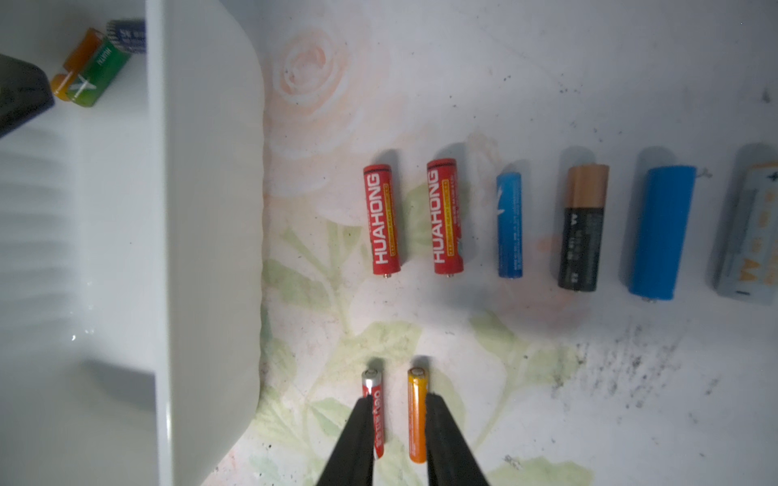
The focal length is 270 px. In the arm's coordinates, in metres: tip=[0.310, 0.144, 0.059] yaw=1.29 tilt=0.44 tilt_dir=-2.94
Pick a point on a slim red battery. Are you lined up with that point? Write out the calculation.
Slim red battery: pixel (371, 377)
Spot straight below the gripper: (411, 347)
Gap right in the picture ≈ -0.019 m
Gap up in the picture ≈ -0.014 m
Picture right, in the arm's axes = (cos(yaw), sin(yaw)) = (cos(1.29), sin(1.29)) = (0.277, 0.961)
Picture up, in the arm's axes = (-sin(yaw), cos(yaw)) = (-0.961, 0.277)
Move = gap right × picture right + gap up × picture up = -0.019 × (0.277, 0.961) + (-0.014) × (-0.961, 0.277) = (0.008, -0.022) m
Target = tip + move = (0.310, 0.144) + (0.008, -0.022) = (0.318, 0.122) m
Length of the move = √(0.008² + (-0.022)²) = 0.023 m
Lined up (within 0.02 m)? 0.023 ≥ 0.02, so no
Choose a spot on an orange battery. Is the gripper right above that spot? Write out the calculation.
Orange battery: pixel (417, 375)
Spot straight below the gripper: (411, 347)
Gap right in the picture ≈ 0.004 m
Gap up in the picture ≈ -0.010 m
Picture right, in the arm's axes = (cos(yaw), sin(yaw)) = (cos(1.29), sin(1.29)) = (0.277, 0.961)
Picture up, in the arm's axes = (-sin(yaw), cos(yaw)) = (-0.961, 0.277)
Move = gap right × picture right + gap up × picture up = 0.004 × (0.277, 0.961) + (-0.010) × (-0.961, 0.277) = (0.011, 0.001) m
Target = tip + move = (0.310, 0.144) + (0.011, 0.001) = (0.321, 0.145) m
Length of the move = √(0.011² + 0.001²) = 0.011 m
Lined up (within 0.02 m)? 0.011 < 0.02, so yes
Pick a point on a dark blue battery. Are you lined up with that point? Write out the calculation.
Dark blue battery: pixel (509, 181)
Spot straight below the gripper: (411, 347)
Gap right in the picture ≈ 0.043 m
Gap up in the picture ≈ 0.076 m
Picture right, in the arm's axes = (cos(yaw), sin(yaw)) = (cos(1.29), sin(1.29)) = (0.277, 0.961)
Picture up, in the arm's axes = (-sin(yaw), cos(yaw)) = (-0.961, 0.277)
Move = gap right × picture right + gap up × picture up = 0.043 × (0.277, 0.961) + 0.076 × (-0.961, 0.277) = (-0.061, 0.062) m
Target = tip + move = (0.310, 0.144) + (-0.061, 0.062) = (0.249, 0.206) m
Length of the move = √((-0.061)² + 0.062²) = 0.087 m
Lined up (within 0.02 m)? 0.087 ≥ 0.02, so no
